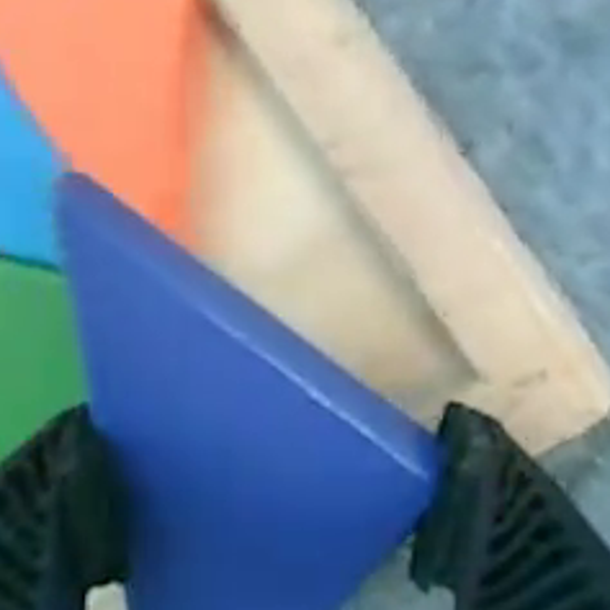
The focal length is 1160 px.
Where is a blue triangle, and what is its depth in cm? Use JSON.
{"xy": [274, 477], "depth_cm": 11.5}
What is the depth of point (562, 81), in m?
0.12
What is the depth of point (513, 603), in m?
0.09
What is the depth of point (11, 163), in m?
0.13
